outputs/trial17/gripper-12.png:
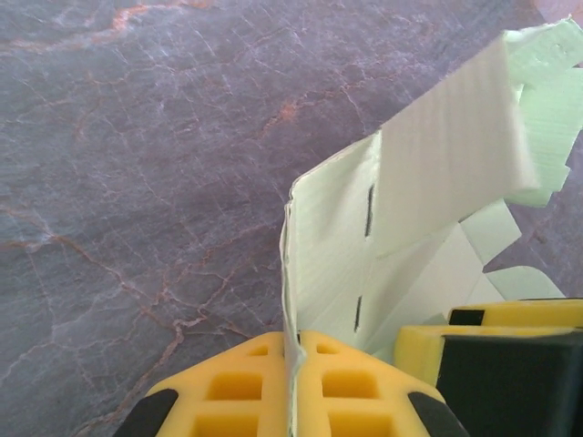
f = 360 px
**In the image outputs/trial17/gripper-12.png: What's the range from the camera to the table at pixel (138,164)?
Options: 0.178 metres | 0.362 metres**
0.178 metres

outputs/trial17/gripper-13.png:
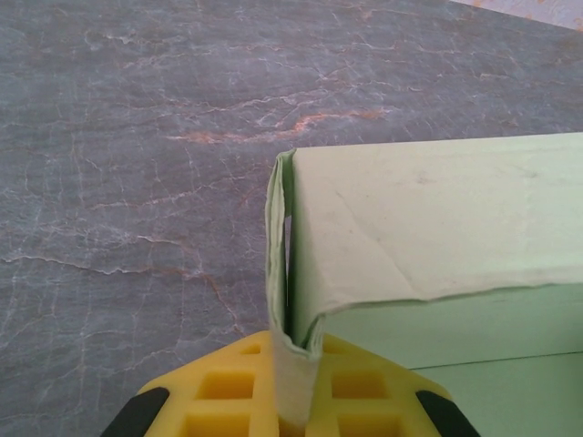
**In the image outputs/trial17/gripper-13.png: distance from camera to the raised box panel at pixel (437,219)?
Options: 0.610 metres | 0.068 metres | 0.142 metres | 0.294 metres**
0.068 metres

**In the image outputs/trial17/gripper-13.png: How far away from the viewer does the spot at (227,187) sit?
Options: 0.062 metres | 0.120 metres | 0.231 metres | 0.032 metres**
0.231 metres

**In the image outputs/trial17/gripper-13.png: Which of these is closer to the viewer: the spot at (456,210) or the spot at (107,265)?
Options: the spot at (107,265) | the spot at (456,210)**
the spot at (456,210)

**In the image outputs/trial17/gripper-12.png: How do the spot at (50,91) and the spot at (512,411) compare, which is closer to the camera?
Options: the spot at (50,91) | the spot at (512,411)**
the spot at (512,411)

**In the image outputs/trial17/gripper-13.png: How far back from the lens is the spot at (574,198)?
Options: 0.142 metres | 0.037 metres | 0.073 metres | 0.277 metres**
0.073 metres

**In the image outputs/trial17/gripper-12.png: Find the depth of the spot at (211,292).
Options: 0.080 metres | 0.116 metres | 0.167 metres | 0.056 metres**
0.167 metres

